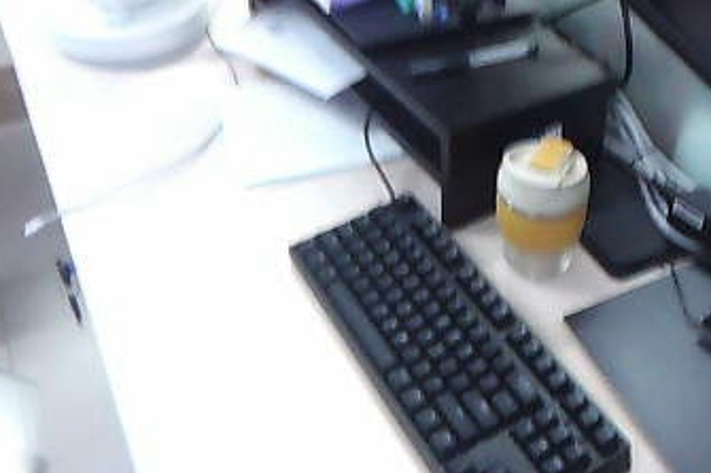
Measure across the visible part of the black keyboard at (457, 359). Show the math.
Physical span ≈ 13.2 cm
Edge pixels: (389, 405), (518, 319)
Apparent span = √((518 - 389)² + (405 - 319)²) = 155 px
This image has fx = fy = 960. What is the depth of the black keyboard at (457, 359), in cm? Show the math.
Depth = focal length × physical span / apparent span = 960 × 13.2 / 155 = 81.8 cm
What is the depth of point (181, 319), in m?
0.875
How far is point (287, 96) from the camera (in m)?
1.160
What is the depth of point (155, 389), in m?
0.811
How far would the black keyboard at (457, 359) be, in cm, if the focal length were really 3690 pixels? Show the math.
Depth = focal length × physical span / apparent span = 3690 × 13.2 / 155 = 314.2 cm
